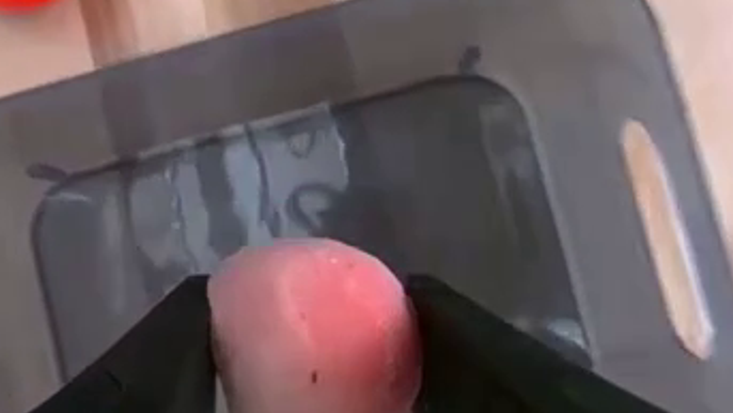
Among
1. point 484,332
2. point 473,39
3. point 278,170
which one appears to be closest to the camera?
point 484,332

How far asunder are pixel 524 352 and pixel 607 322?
0.169 meters

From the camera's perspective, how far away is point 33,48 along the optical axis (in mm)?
236

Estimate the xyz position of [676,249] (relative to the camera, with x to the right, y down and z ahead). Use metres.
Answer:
(0.097, 0.013, 0.240)

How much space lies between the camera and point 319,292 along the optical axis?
96 millimetres

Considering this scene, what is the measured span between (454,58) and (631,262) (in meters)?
0.087

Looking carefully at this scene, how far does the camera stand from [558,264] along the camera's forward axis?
238 millimetres

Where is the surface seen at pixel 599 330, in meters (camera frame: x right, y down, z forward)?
(0.073, 0.040, 0.238)

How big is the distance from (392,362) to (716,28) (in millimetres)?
197

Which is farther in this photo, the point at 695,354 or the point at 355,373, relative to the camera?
the point at 695,354

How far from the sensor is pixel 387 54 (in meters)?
0.226

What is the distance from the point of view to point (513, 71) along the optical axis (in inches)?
9.24

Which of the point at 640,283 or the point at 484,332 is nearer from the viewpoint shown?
the point at 484,332

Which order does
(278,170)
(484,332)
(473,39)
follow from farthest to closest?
(278,170) > (473,39) > (484,332)

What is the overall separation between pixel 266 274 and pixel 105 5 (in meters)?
0.180

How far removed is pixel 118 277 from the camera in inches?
9.22

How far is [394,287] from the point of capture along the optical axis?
10.2 cm

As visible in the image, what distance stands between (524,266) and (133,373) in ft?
0.600

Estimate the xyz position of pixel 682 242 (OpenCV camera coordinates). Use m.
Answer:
(0.099, 0.011, 0.240)

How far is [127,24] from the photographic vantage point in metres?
0.237

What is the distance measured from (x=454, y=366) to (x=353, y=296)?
0.060 feet

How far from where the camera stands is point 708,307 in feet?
0.784

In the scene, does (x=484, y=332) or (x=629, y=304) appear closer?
(x=484, y=332)
